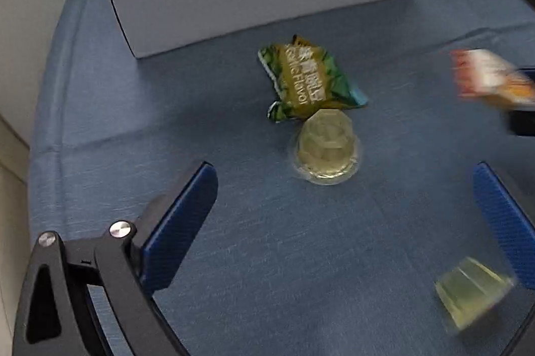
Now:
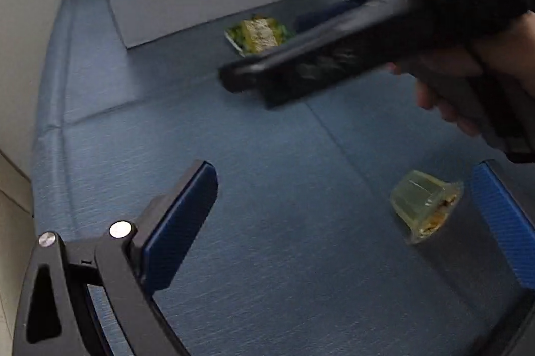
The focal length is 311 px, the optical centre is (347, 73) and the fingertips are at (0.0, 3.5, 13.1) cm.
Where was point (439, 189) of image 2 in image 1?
[495, 285]
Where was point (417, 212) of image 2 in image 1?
[463, 305]
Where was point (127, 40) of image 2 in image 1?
[136, 49]
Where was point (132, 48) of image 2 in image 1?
[143, 58]
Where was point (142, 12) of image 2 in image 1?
[155, 17]
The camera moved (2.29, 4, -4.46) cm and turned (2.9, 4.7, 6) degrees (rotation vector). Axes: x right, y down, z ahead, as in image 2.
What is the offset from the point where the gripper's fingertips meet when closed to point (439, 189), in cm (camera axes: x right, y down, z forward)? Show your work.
In image 1: (495, 285)
Lens distortion: too large to triangulate
Depth by eye ≈ 16.6 cm
Right of the camera ≈ 5.4 cm
Down from the camera ≈ 6.8 cm
From the fingertips = (right, down, depth) - fingertips = (5.4, 6.8, 16.6) - (0.0, 3.5, 13.1) = (5.4, 3.3, 3.5) cm
Would the fingertips close on that exact spot? no
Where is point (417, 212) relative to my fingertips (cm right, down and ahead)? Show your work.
In image 1: (463, 305)
Lens distortion: too large to triangulate
Depth by eye ≈ 16.1 cm
Right of the camera ≈ 4.0 cm
Down from the camera ≈ 8.0 cm
From the fingertips = (right, down, depth) - fingertips = (4.0, 8.0, 16.1) - (0.0, 3.5, 13.1) = (4.0, 4.5, 3.0) cm
Would the fingertips close on that exact spot? no
